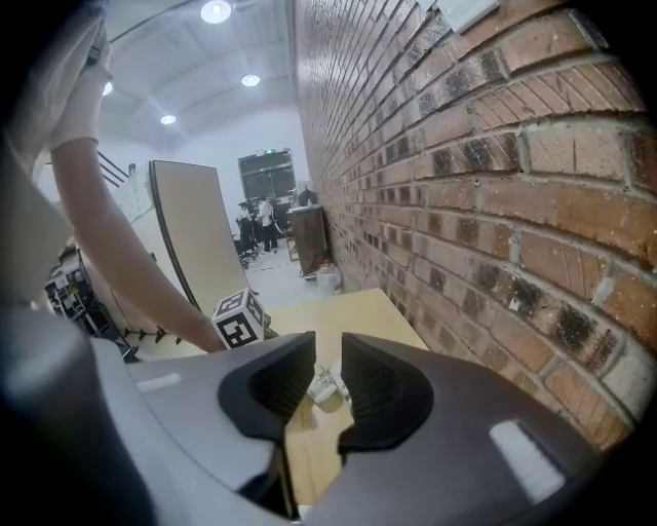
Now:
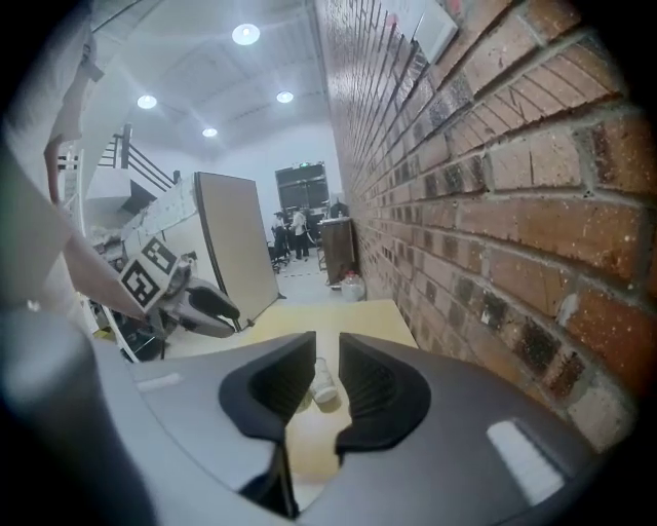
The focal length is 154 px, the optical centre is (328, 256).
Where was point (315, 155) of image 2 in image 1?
[280, 142]
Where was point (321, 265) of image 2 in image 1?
[292, 256]
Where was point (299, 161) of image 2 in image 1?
[263, 148]
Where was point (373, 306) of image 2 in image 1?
[361, 297]
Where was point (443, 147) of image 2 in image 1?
[464, 120]
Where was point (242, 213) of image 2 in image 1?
[203, 204]
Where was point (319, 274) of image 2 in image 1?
[291, 266]
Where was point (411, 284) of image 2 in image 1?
[407, 271]
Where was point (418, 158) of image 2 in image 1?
[424, 132]
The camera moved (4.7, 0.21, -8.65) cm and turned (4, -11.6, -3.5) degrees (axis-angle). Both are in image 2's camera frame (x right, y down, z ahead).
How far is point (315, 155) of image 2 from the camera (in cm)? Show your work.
Match in image 1: (280, 142)
Lens distortion: too large to triangulate
Estimated depth: about 468.9 cm
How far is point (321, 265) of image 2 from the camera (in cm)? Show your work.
Match in image 1: (292, 256)
Lens distortion: small
Corrected for the turn = (292, 256) rotated by (-4, 11.6, 3.5) degrees = (324, 265)
Parallax in x = 324 - 321 = 3 px, too small to triangulate
Estimated depth: about 353.2 cm
